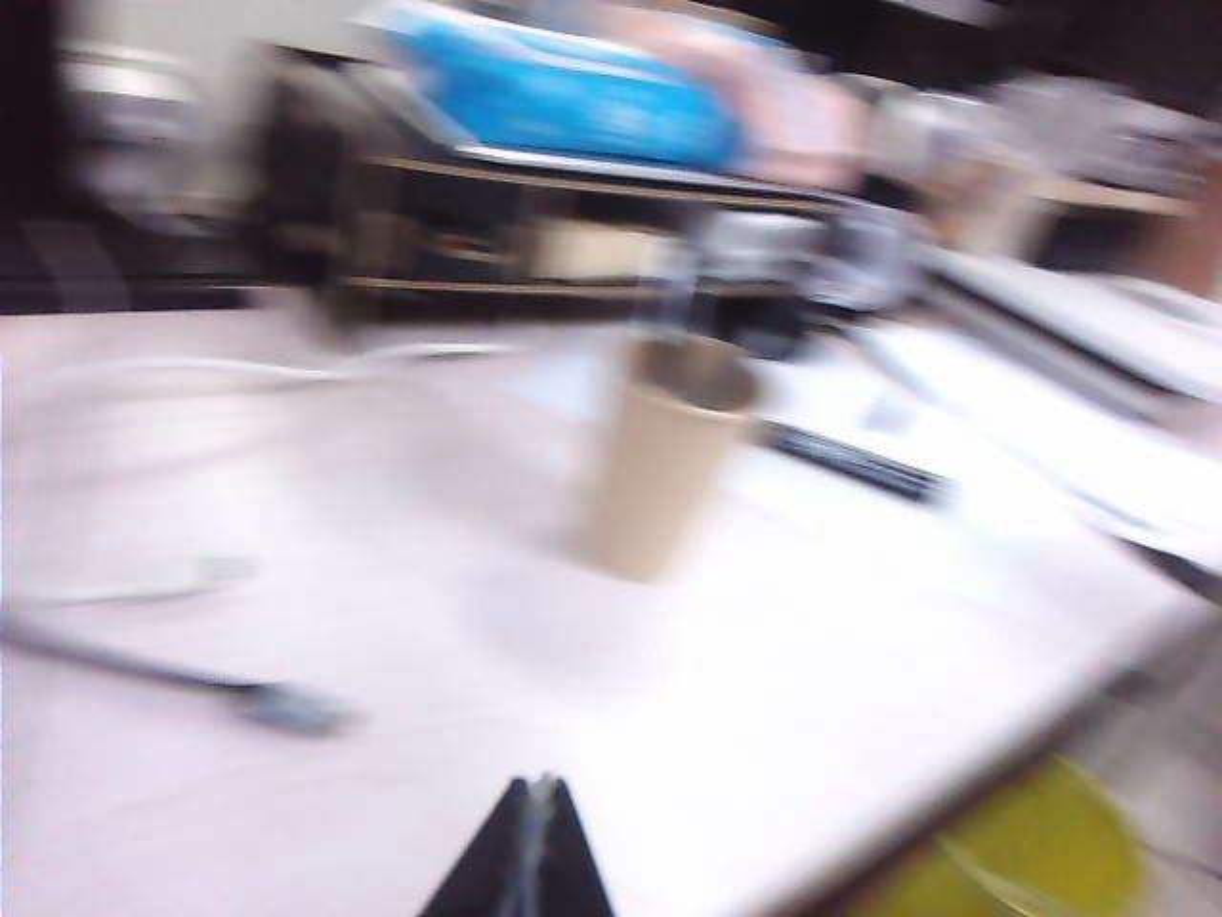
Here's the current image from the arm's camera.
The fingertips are 5.9 inches off the tabletop.
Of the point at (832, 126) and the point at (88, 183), the point at (832, 126) is higher.
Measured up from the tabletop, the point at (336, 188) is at 3.3 inches.
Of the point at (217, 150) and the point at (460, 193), the point at (217, 150) is lower.
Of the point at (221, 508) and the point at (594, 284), the point at (594, 284) is higher.
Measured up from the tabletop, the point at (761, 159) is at 5.2 inches.
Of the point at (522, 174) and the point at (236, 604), the point at (522, 174) is higher.
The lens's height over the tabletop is 9.1 inches.
